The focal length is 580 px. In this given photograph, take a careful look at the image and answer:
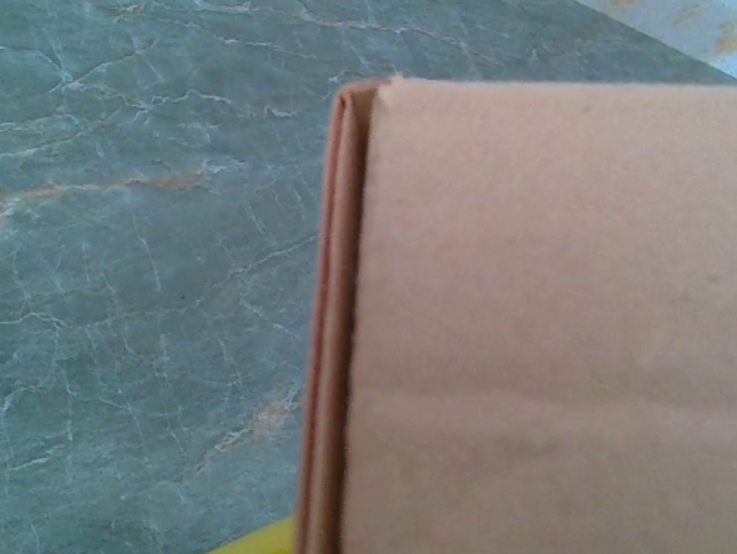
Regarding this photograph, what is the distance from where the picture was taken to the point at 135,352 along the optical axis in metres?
0.20

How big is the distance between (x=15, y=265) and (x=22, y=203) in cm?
2.4

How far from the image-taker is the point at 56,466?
0.571 ft

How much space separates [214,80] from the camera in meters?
0.26

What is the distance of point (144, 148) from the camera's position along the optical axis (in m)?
0.23

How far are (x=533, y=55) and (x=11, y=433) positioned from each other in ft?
1.24

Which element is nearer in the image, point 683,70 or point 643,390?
point 643,390

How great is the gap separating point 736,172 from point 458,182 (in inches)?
0.77

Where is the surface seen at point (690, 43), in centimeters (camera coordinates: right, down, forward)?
(30.0, -21.7, 53.0)

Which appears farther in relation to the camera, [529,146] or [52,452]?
[52,452]

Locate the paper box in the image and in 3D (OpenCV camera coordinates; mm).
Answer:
(590, 377), at (15, 7, 37)

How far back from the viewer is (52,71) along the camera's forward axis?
0.753ft

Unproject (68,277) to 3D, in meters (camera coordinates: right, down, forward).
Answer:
(-0.101, 0.000, 0.199)

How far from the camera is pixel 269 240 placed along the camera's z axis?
24.1 cm

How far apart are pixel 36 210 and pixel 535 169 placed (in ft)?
0.68

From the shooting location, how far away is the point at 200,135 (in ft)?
0.81

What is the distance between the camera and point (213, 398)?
0.667ft
